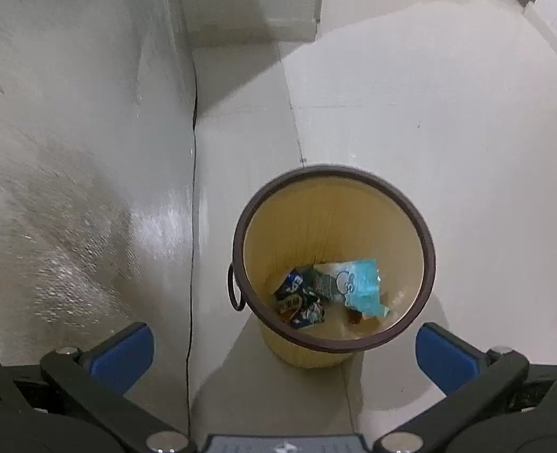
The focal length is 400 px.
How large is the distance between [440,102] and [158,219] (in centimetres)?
85.5

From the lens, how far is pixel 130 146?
1.381 ft

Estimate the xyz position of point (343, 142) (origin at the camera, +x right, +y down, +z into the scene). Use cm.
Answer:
(15.2, -19.8, 91.9)

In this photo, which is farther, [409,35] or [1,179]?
[409,35]

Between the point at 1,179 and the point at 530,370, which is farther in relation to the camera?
the point at 1,179

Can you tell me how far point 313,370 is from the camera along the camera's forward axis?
2.162ft

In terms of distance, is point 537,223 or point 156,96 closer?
point 156,96

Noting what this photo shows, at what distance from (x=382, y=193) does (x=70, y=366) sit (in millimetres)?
494

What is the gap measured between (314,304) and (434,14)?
1251mm

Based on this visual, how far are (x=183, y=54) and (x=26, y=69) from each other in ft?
2.27

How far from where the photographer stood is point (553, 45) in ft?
4.14

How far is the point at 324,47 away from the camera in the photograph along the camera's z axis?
1110mm

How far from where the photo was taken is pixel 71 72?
0.834ft

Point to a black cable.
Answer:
[194,164]

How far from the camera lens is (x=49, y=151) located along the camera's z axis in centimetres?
22.4

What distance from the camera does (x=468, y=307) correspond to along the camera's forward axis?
722 mm

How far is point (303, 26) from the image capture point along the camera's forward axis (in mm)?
1082

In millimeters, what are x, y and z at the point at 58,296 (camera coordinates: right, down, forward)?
(-144, 45, 229)
